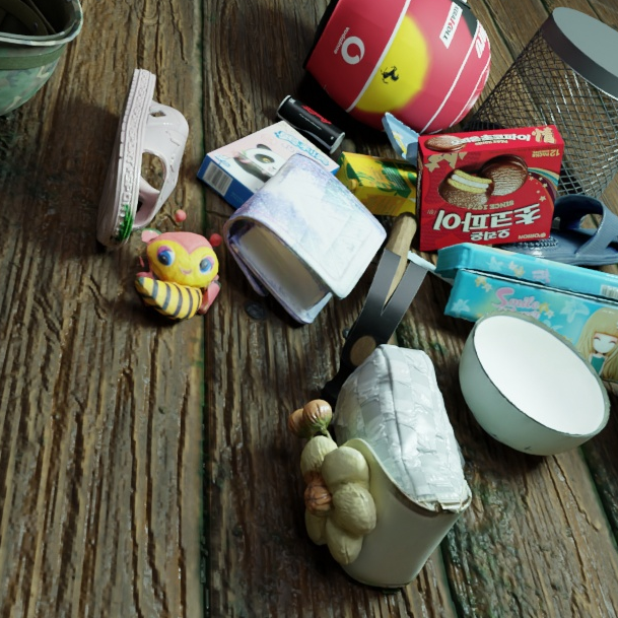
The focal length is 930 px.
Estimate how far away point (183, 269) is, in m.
0.777
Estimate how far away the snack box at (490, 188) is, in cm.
103.8
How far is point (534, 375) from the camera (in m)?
0.861
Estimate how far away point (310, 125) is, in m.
1.099
